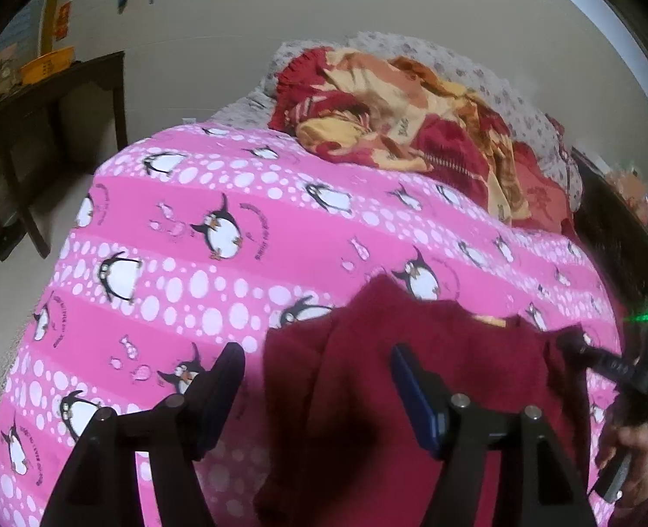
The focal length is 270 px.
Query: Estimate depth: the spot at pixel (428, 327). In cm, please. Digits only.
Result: 20.3
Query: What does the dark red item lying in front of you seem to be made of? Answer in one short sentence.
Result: It seems to be made of soft fabric.
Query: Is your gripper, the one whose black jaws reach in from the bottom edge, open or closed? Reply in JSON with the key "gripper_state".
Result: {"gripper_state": "open"}
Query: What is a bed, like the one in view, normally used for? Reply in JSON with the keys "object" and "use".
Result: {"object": "bed", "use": "sleeping or resting on"}
